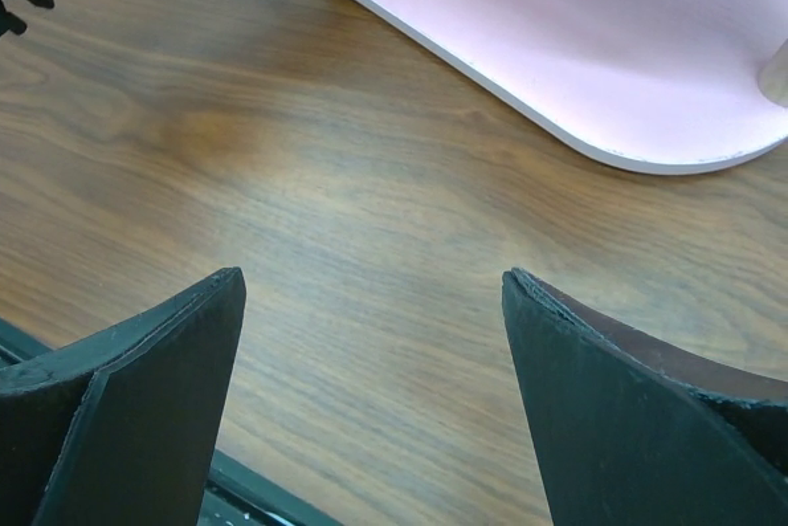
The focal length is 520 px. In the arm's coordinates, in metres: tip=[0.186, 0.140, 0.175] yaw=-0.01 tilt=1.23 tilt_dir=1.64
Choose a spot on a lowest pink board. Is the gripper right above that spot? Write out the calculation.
Lowest pink board: pixel (627, 32)
Spot straight below the gripper: (441, 342)
Gap right in the image ≈ 0.119 m
Gap up in the image ≈ 0.168 m
Image right, in the arm's axes = (cos(yaw), sin(yaw)) = (cos(-0.01), sin(-0.01)) = (1.000, -0.010)
Image up, in the arm's axes = (-sin(yaw), cos(yaw)) = (0.010, 1.000)
Move = gap right · image right + gap up · image up = 0.119 · (1.000, -0.010) + 0.168 · (0.010, 1.000) = (0.121, 0.167) m
Goal = tip + move = (0.186, 0.140) + (0.121, 0.167) = (0.307, 0.307) m
Length of the move = √(0.121² + 0.167²) = 0.206 m
Lined up (within 0.02 m)? 0.206 ≥ 0.02, so no
